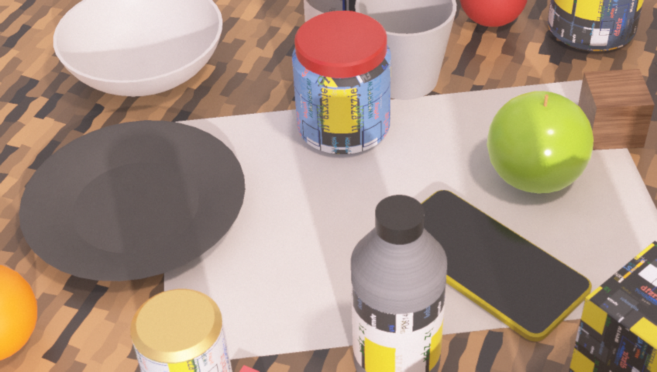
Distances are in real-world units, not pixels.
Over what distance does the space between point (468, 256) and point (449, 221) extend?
38mm

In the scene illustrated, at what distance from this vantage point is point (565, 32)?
3.126 ft

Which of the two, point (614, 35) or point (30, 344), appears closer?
point (30, 344)

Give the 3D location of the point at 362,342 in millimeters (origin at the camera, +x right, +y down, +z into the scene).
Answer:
(22, 104, 674)

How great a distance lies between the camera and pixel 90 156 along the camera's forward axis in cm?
86.2

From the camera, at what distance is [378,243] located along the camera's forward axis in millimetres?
622

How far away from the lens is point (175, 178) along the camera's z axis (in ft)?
2.789

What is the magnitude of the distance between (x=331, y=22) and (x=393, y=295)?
0.979 ft

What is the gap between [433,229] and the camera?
79.3 cm

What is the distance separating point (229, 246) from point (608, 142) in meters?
0.331

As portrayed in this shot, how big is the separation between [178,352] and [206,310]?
0.104 feet

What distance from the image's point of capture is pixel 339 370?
2.340 ft

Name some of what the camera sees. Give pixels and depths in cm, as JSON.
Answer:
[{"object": "phone", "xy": [503, 268], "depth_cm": 76.2}, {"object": "plate", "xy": [132, 200], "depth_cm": 83.4}]

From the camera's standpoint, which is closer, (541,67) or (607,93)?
(607,93)

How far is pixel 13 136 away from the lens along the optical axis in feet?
2.960

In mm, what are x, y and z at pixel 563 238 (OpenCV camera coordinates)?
(184, 41, 793)

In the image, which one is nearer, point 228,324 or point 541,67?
point 228,324

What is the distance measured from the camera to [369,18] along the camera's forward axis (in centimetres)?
84.0
